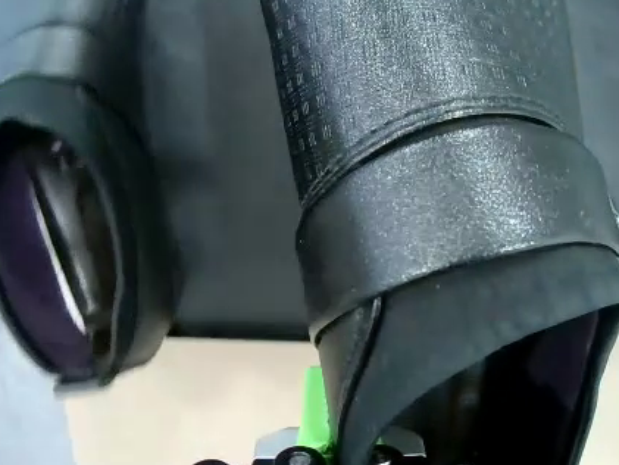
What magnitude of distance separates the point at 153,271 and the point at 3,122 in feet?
0.27

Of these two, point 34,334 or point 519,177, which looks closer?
point 519,177

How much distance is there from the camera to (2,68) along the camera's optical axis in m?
0.16

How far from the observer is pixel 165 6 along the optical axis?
23.8 cm

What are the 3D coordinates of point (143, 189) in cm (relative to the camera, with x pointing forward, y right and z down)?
(19.8, -6.4, -1.7)

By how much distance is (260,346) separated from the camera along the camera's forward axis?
0.34 m

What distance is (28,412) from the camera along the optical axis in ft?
4.01

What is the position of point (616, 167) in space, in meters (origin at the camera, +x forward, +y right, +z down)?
(0.264, 0.173, -0.039)

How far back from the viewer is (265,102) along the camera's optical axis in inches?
9.92

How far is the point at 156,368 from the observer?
344 millimetres

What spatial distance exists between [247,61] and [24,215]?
127 millimetres

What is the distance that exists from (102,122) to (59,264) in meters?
0.09

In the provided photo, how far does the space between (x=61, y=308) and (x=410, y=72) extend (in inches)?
7.89

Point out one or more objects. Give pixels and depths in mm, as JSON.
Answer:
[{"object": "held shoe", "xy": [425, 90], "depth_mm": 96}]

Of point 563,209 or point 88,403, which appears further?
point 88,403

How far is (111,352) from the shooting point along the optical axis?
187mm

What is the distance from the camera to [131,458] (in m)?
0.34

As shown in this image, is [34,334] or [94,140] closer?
[94,140]
